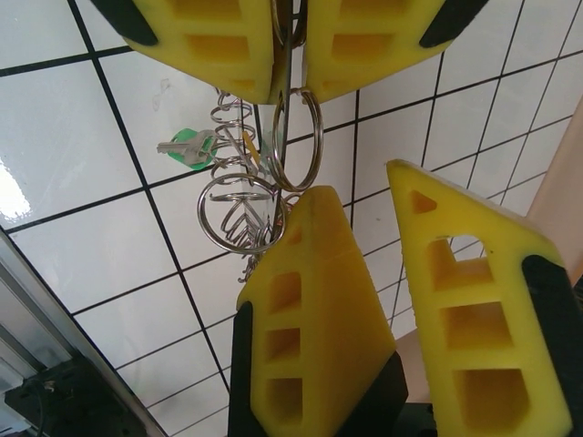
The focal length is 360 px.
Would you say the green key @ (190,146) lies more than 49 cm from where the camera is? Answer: no
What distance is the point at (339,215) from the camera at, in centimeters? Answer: 10.4
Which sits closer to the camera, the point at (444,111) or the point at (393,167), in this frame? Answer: point at (393,167)
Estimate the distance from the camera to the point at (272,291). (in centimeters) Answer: 9.4
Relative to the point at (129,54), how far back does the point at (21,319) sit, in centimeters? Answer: 6.9
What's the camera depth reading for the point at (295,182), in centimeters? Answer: 35.3
